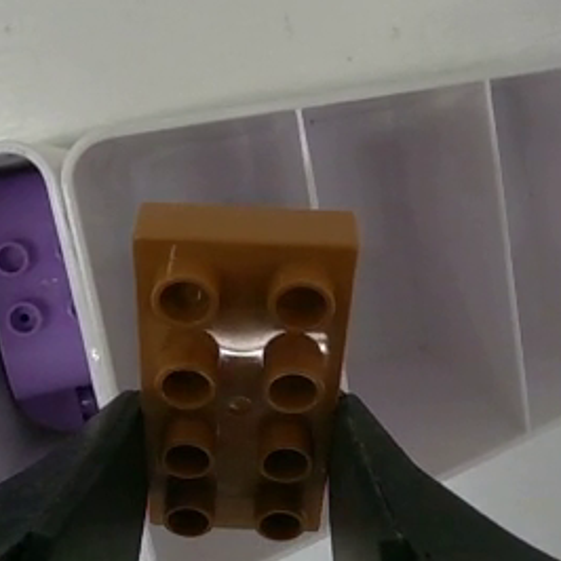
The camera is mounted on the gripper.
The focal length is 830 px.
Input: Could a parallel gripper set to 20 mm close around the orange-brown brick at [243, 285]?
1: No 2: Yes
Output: 1: No
